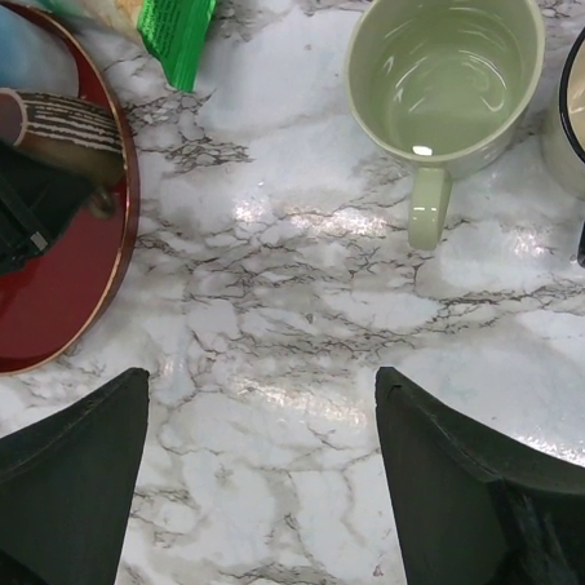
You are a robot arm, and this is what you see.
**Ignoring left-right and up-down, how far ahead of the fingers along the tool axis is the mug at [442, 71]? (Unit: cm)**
About 22.7 cm along the axis.

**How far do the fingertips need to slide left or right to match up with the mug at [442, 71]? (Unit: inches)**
That's 4.2 in right.

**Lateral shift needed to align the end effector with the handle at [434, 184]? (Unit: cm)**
8.0 cm right to line up with the handle at [434, 184].

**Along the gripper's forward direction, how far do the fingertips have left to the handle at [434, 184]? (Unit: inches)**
4.8 in ahead.

